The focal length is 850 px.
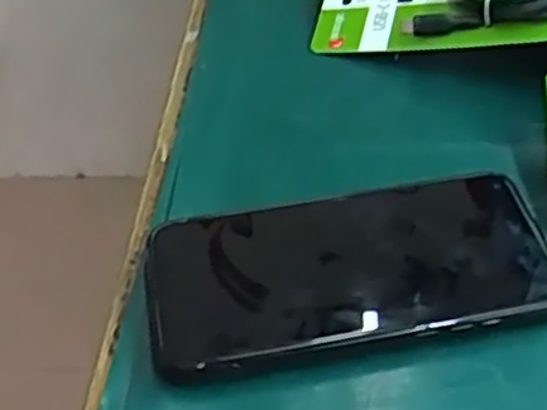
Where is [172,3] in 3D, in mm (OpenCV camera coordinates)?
(-149, -298, 1251)

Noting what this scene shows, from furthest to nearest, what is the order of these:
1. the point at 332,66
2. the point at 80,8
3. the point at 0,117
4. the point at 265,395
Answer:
1. the point at 0,117
2. the point at 80,8
3. the point at 332,66
4. the point at 265,395

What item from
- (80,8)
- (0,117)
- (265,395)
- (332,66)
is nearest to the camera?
(265,395)

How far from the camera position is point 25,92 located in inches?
55.82

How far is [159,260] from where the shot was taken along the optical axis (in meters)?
0.35

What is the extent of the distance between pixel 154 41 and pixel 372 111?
0.92 m

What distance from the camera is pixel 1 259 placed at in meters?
1.59

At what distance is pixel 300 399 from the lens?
307 millimetres

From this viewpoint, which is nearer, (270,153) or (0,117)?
(270,153)

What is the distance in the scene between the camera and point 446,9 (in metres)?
0.45

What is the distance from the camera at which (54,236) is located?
1.57 meters

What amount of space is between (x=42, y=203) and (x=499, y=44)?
1.26 meters

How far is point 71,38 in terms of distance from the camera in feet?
4.42

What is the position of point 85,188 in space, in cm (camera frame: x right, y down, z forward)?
(-34.3, -3.0, 155.3)

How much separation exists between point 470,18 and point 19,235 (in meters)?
1.30

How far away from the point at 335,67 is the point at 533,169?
127mm

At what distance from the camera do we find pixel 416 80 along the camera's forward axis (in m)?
0.45

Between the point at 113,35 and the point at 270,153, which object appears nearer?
the point at 270,153

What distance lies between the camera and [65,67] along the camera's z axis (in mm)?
1388

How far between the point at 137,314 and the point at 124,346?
0.046 feet

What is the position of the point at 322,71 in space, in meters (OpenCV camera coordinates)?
(0.027, -0.074, 0.469)

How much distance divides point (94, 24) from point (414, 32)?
0.97 meters

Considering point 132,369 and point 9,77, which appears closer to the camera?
point 132,369
